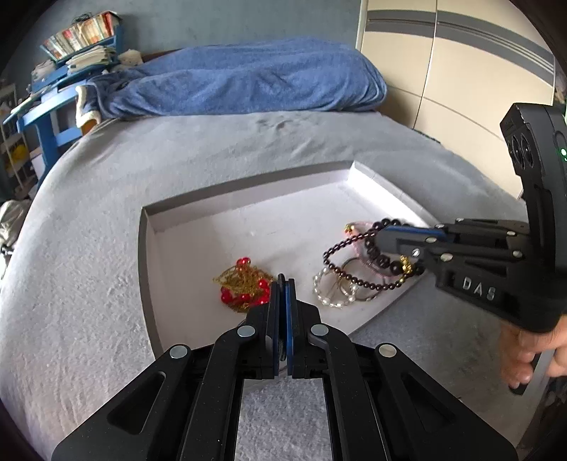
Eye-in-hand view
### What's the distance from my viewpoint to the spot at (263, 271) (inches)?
7.6 inches

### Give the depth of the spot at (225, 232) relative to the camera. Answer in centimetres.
22.3 centimetres

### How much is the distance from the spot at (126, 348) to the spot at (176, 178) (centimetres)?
26.2 centimetres

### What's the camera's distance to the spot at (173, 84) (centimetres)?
62.2 centimetres

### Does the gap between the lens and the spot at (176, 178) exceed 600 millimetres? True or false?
false

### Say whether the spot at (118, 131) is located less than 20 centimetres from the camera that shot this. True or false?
false

